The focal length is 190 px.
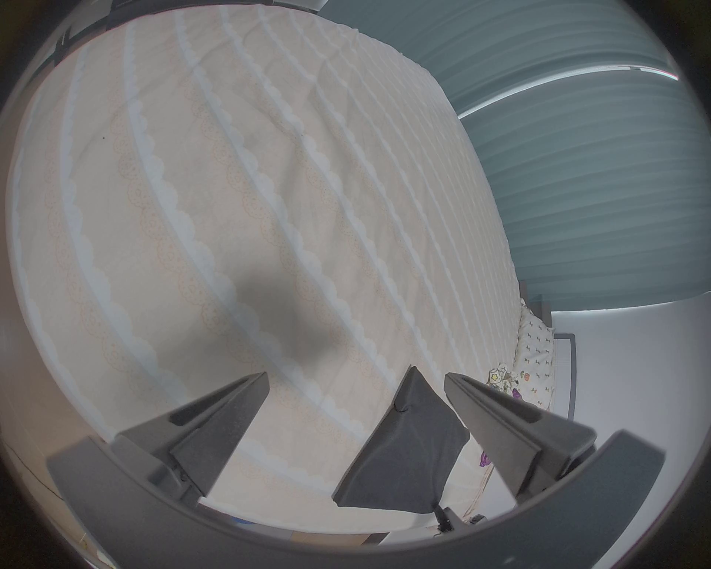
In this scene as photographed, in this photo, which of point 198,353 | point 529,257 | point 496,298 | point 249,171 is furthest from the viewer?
point 529,257

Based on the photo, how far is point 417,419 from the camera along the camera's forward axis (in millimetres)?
234

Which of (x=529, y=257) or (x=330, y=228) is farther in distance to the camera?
(x=529, y=257)

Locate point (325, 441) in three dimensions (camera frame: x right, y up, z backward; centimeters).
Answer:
(-3.0, -16.0, -16.2)

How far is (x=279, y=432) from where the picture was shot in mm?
136

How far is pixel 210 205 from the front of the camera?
0.119 meters

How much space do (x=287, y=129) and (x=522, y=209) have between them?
1607 mm

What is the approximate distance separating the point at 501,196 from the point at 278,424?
1670 mm

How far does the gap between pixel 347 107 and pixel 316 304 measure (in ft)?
0.934

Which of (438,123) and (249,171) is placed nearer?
(249,171)

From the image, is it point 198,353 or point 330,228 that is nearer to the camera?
point 198,353

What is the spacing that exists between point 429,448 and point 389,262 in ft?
1.026

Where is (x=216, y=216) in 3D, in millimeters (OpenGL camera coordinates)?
(-106, 52, -122)

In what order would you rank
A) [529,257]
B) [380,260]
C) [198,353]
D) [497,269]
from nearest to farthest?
[198,353]
[380,260]
[497,269]
[529,257]

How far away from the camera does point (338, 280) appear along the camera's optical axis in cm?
19.1

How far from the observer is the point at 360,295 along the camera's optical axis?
8.15 inches

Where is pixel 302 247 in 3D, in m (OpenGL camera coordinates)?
(-0.047, 0.034, -0.169)

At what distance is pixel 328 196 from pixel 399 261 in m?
0.126

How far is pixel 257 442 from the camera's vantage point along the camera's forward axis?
0.122 metres

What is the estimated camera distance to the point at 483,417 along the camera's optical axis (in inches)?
2.20

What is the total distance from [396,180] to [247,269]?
24.8 centimetres

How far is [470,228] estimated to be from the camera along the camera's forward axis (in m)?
0.484

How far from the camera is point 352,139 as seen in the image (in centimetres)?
22.1
